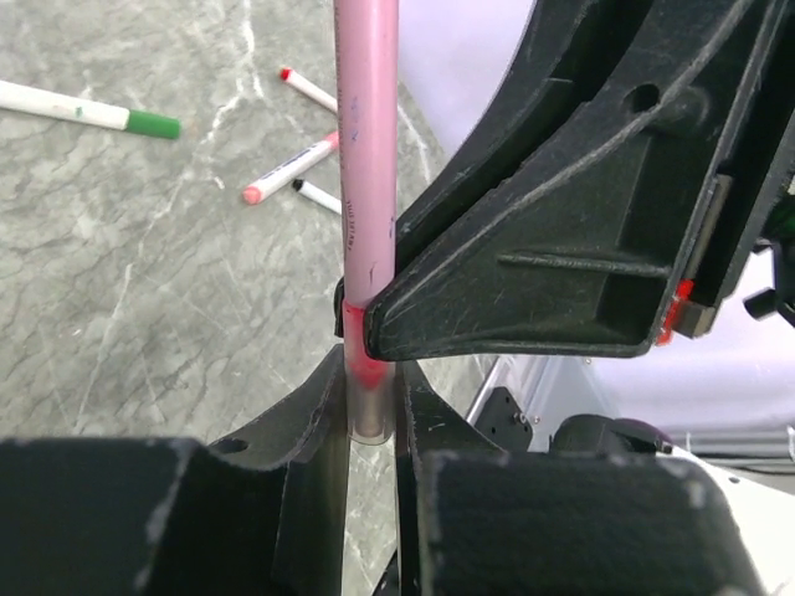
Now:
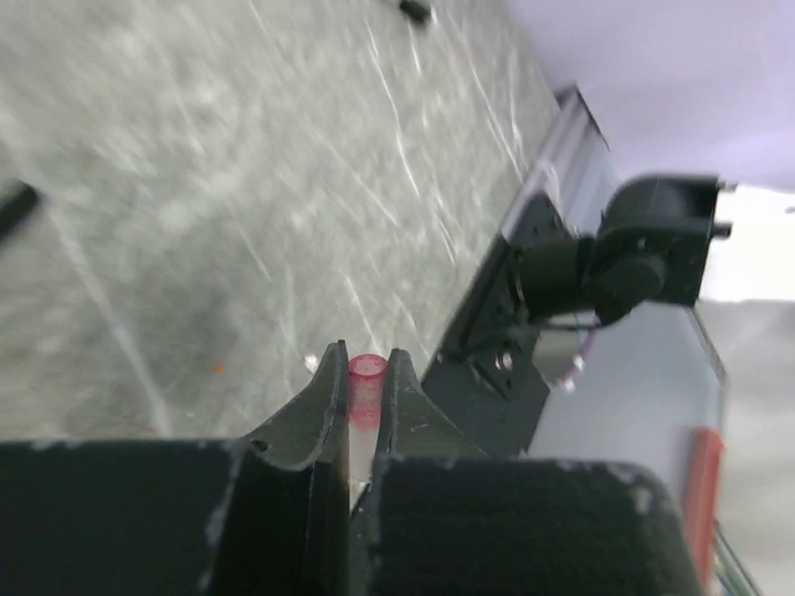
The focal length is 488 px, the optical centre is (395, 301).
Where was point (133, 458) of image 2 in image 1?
on the gripper
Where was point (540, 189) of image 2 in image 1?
[500, 384]
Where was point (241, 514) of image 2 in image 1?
on the gripper
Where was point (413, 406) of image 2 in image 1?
on the gripper
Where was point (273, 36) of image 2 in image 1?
[245, 289]
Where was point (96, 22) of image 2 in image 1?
[77, 315]
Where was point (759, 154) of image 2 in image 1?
[712, 348]
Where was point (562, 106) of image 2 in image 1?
hidden
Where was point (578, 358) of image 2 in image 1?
hidden
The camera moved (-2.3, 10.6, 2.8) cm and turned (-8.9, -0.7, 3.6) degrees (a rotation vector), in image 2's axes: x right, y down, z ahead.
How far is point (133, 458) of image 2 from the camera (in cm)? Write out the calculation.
Same point in image 1: it moves with the camera, so can't triangulate
Depth by eye ≈ 3.4 cm
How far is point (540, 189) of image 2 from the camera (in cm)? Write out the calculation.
Same point in image 1: (500, 384)
Lens distortion: small
Corrected for the turn = (500, 384) rotated by (8.9, 0.7, -3.6) degrees = (507, 301)
Parallax in y = 301 − 189 = 112 px
Pixels from centre = 301 − 301 = 0 px
Depth = (focal length × move down − pixels from centre × move ahead) ÷ parallax = (488 × 10.6 − 0 × 2.8) ÷ 112 = (5172.8 − 0) ÷ 112 = 5172.8 ÷ 112 = 46.2 cm
